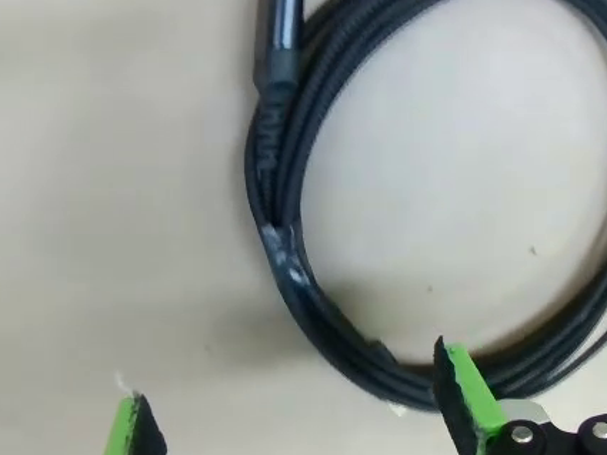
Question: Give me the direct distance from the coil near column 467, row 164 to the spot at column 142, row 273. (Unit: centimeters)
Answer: 11 cm

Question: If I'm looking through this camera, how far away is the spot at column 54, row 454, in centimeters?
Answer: 19 cm

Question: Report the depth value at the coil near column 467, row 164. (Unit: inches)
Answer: 7 in

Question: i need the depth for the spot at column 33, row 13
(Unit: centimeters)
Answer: 13 cm

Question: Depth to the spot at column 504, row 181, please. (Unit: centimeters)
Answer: 17 cm

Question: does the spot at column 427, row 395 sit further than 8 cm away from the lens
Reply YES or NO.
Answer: YES

